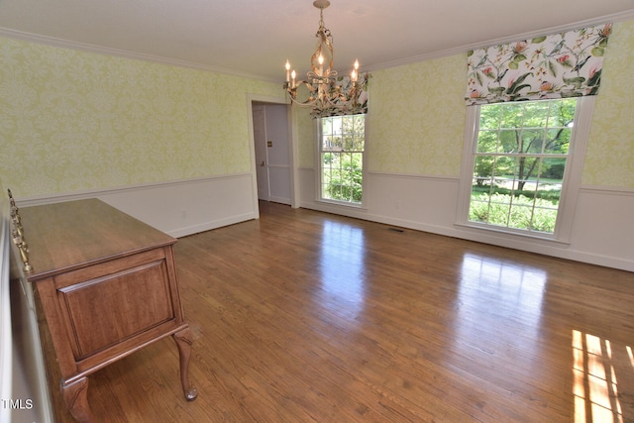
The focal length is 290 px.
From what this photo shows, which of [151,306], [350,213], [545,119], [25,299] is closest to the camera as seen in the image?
[151,306]

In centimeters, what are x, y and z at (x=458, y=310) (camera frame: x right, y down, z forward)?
(114, 80, 233)

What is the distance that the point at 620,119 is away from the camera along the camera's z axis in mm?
2795

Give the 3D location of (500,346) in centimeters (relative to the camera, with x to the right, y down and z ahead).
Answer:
(123, 90, 193)

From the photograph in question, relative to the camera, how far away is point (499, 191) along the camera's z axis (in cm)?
362

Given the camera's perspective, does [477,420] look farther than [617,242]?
No

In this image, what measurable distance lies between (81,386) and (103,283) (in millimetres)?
417

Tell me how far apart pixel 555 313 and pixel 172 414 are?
2.74 metres

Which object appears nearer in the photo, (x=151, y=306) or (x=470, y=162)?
(x=151, y=306)

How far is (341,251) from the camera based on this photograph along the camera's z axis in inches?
142

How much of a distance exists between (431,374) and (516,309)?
114 centimetres

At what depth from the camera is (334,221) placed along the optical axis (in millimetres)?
4930

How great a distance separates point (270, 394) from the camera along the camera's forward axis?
1598 mm

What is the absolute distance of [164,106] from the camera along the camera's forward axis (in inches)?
149

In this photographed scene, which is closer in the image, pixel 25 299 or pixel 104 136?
pixel 25 299

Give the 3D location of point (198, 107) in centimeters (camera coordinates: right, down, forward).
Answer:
(-169, -148, 411)

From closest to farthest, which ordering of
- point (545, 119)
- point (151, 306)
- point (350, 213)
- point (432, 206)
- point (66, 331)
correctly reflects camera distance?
point (66, 331), point (151, 306), point (545, 119), point (432, 206), point (350, 213)

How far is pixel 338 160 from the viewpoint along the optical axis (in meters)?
5.20

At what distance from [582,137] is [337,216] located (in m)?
3.40

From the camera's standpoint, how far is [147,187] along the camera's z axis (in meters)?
3.77

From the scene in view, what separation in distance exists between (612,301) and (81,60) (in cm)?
562

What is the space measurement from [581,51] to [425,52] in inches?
60.8

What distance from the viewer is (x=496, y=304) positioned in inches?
94.7
